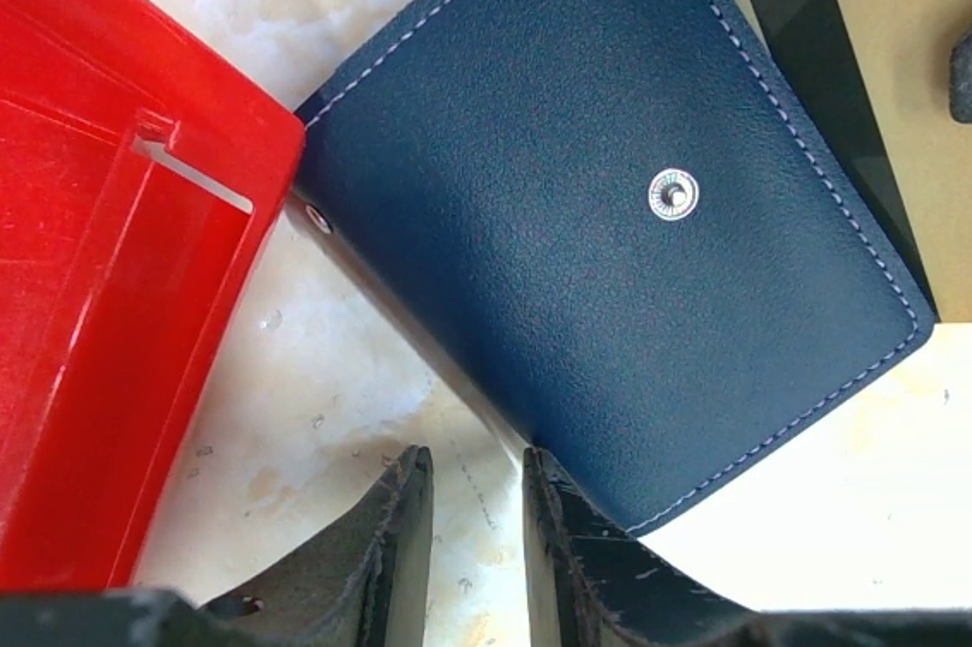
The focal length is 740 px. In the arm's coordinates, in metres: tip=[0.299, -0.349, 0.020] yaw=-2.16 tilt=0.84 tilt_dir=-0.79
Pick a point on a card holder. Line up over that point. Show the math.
Card holder: at (576, 182)
Spot straight below the gripper: (466, 462)
Offset right in the image ≈ 0.014 m
Offset up in the image ≈ 0.054 m
Image right, in the arm's axes = (cos(yaw), sin(yaw)) = (cos(-2.16), sin(-2.16)) = (-0.556, -0.831)
Image up, in the arm's axes = (-sin(yaw), cos(yaw)) = (0.831, -0.556)
Move = offset right * image right + offset up * image up = 0.014 * (-0.556, -0.831) + 0.054 * (0.831, -0.556) = (0.037, -0.042) m
Target = tip + move = (0.299, -0.349) + (0.037, -0.042) = (0.336, -0.391) m
Distance to move = sqrt(0.037^2 + (-0.042)^2) = 0.056 m
Lined up to begin with (within 0.02 m)? 0.056 >= 0.02, so no
